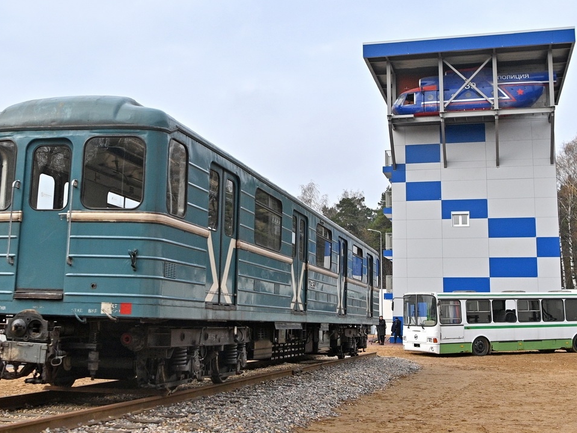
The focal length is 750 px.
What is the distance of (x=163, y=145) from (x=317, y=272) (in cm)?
762

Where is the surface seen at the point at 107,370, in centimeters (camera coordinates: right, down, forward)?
(-221, 187, 915)

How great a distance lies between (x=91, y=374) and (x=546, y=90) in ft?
88.5

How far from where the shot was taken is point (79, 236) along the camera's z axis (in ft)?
26.3

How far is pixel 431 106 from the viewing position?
105 ft

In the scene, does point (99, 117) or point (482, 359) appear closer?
point (99, 117)

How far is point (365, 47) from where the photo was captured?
32.0 metres

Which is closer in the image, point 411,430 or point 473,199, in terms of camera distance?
point 411,430

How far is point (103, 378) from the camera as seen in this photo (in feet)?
30.4

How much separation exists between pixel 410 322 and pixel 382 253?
80.7 ft

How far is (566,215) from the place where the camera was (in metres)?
54.7

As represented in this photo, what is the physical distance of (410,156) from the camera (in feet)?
107

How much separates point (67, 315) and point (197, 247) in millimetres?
1831

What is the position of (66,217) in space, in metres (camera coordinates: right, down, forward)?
(-2.43, 0.01, 8.12)

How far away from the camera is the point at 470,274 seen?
31.6 m

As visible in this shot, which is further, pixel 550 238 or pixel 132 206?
pixel 550 238

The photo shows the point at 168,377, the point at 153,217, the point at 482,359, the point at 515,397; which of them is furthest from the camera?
the point at 482,359

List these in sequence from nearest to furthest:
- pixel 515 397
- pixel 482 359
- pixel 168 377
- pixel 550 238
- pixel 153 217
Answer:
pixel 153 217
pixel 168 377
pixel 515 397
pixel 482 359
pixel 550 238

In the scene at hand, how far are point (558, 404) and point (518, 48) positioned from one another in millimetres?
21374

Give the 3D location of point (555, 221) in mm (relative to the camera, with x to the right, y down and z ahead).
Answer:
(10862, 185, 31045)

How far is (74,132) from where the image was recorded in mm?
8305

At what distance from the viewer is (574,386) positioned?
51.4 ft

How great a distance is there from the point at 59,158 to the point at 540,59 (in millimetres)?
27255
